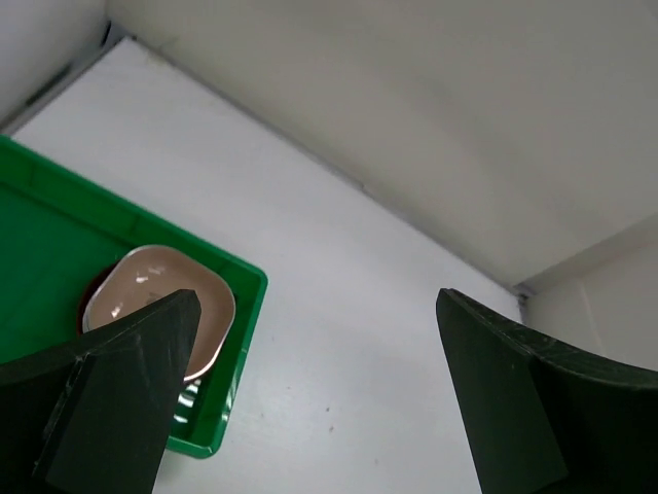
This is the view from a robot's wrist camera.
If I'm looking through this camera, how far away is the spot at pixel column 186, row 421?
About 18.2 in.
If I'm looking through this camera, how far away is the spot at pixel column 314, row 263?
About 28.1 in.
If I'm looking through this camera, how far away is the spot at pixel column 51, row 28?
About 22.7 in.
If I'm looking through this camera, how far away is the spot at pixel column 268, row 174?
About 29.9 in.
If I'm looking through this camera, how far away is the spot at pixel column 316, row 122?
About 33.0 in.
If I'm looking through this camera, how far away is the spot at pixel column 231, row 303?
About 19.9 in.
